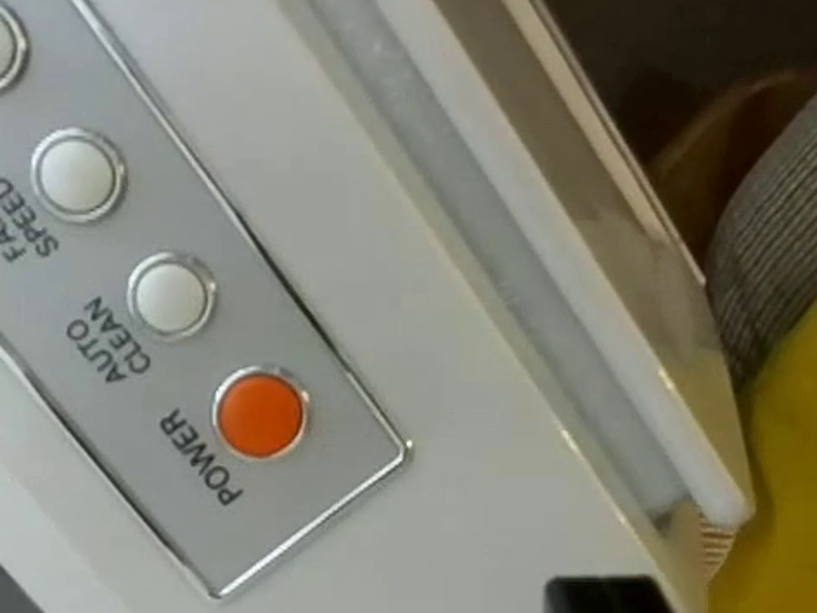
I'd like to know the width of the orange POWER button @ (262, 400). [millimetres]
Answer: 16 mm.
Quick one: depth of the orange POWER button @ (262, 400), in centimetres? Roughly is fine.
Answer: 23 cm.
